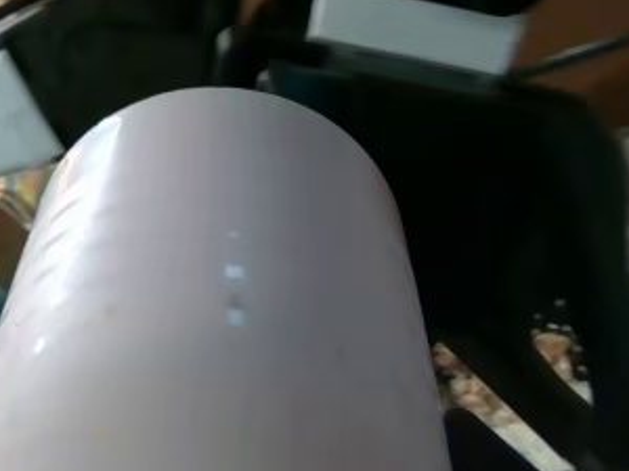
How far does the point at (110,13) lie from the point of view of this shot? Maybe 230 millimeters.
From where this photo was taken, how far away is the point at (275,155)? About 94 millimeters from the camera.
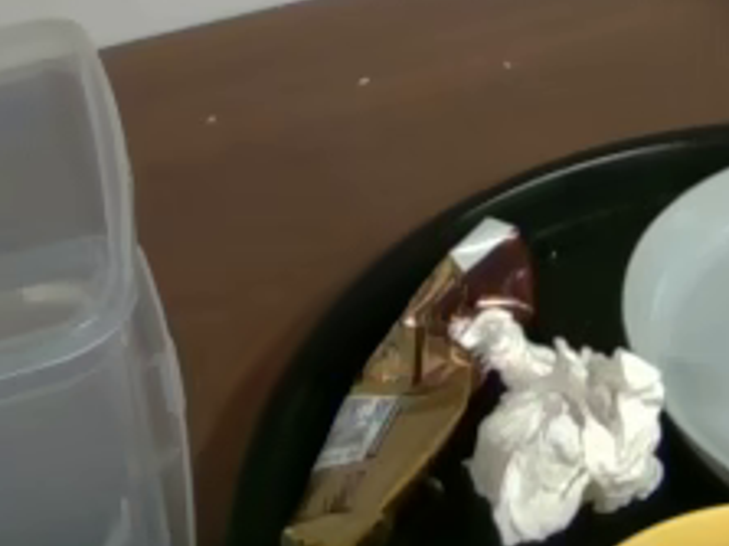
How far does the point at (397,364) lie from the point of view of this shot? Maybe 327 millimeters.
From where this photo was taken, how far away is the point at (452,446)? About 321 millimeters from the camera.
